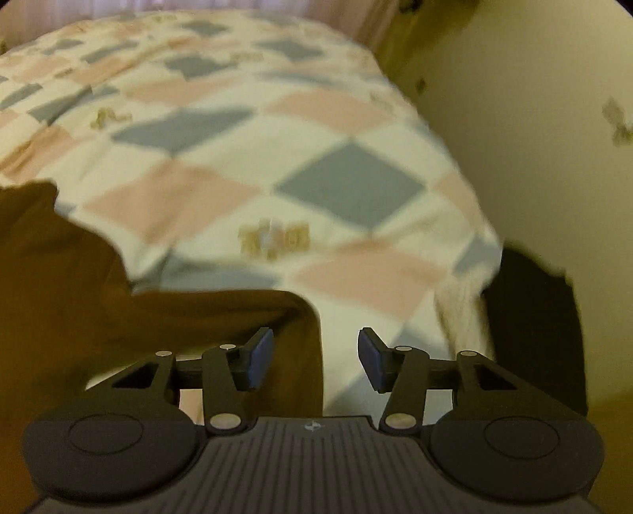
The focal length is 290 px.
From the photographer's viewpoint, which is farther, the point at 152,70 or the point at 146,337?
the point at 152,70

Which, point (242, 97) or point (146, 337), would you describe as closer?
point (146, 337)

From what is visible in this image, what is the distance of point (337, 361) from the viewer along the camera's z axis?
0.288 metres

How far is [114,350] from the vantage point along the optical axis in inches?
8.25

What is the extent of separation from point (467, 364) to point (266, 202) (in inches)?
12.54

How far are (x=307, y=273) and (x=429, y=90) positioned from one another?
1810mm

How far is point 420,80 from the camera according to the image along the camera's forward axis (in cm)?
156.8

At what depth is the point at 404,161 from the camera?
42.5 cm

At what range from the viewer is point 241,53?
575mm

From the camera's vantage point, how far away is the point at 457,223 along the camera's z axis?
43.7 cm

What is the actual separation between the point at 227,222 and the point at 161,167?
13.0cm

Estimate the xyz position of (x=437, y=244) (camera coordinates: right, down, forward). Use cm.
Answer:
(18.5, -3.4, 41.5)

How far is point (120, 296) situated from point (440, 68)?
195.7cm

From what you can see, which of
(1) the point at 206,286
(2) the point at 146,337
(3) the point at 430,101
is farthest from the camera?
(3) the point at 430,101

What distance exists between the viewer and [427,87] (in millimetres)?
1532

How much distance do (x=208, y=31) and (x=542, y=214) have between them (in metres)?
1.512

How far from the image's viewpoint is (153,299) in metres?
0.218

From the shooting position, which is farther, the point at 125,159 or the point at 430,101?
the point at 430,101

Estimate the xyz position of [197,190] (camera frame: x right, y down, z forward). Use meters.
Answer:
(-0.148, -0.096, 0.339)

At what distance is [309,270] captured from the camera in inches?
13.21

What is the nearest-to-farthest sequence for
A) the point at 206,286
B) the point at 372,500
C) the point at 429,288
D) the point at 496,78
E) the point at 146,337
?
the point at 372,500 → the point at 146,337 → the point at 206,286 → the point at 429,288 → the point at 496,78

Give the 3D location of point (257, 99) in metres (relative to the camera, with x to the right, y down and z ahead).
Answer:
(-0.093, -0.275, 0.417)

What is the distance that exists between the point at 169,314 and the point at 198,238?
0.122 m
